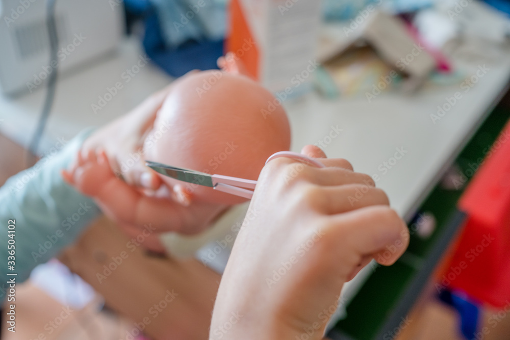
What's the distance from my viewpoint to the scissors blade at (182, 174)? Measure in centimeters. 33.0
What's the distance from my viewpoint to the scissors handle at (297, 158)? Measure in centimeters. 28.4
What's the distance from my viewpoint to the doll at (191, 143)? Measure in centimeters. 33.1
